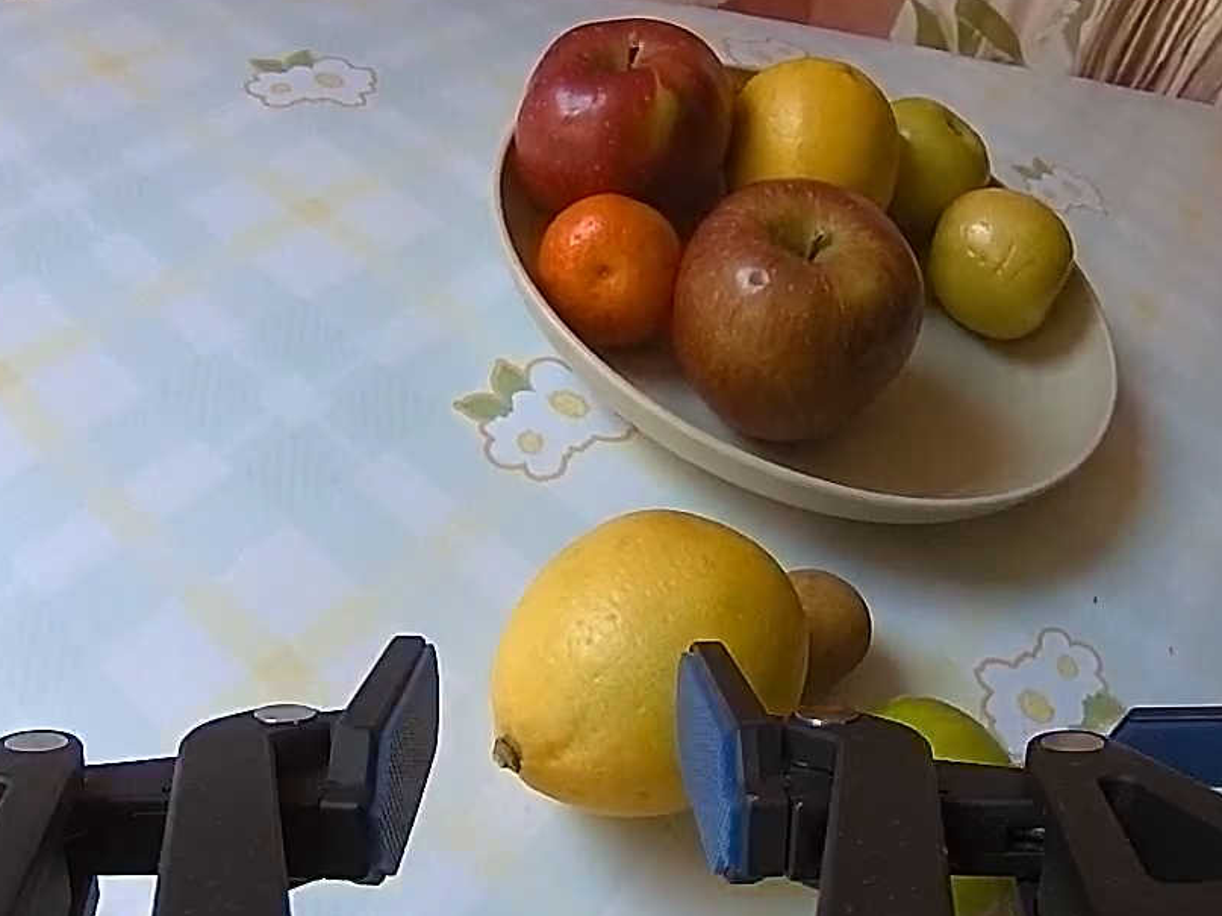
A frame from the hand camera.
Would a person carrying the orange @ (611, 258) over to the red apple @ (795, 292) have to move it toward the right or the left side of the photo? right
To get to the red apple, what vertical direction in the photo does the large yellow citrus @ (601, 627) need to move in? up
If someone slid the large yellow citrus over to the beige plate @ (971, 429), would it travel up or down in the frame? up
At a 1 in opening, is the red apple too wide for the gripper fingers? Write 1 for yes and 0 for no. 1
